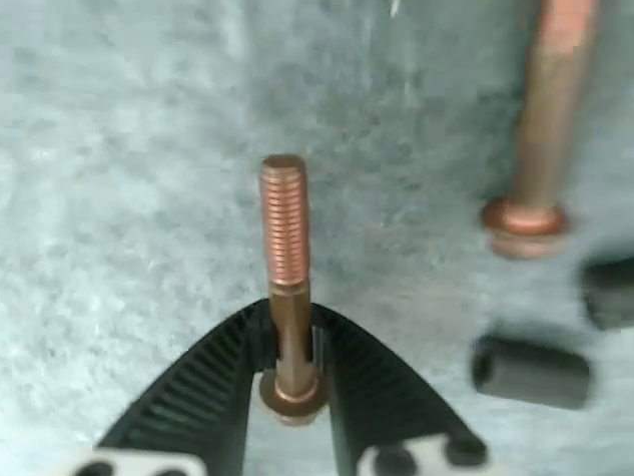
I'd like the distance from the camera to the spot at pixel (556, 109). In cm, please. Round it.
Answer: Somewhere near 9 centimetres.
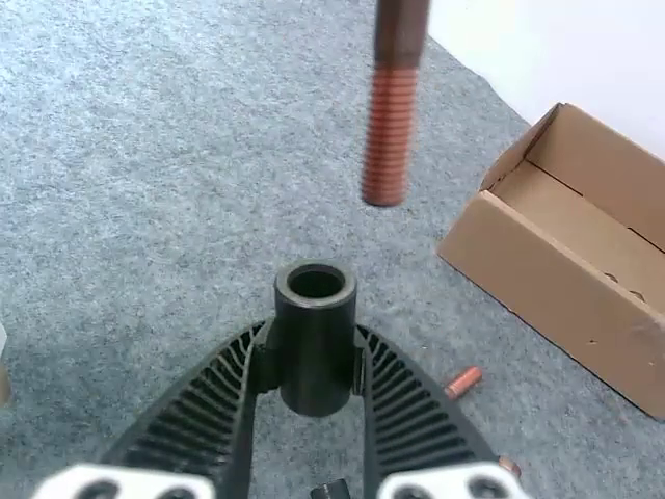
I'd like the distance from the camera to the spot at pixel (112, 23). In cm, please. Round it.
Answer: Somewhere near 41 centimetres.
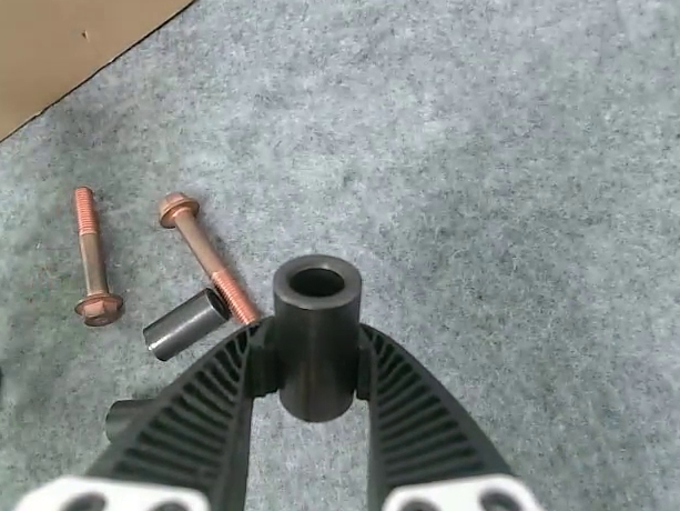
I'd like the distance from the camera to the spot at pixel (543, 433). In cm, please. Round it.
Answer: Somewhere near 20 centimetres.
